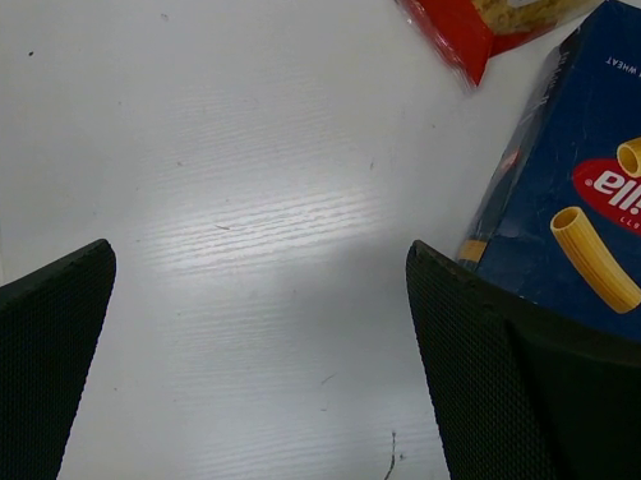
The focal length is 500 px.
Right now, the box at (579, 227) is 20.3 cm from the gripper tips.
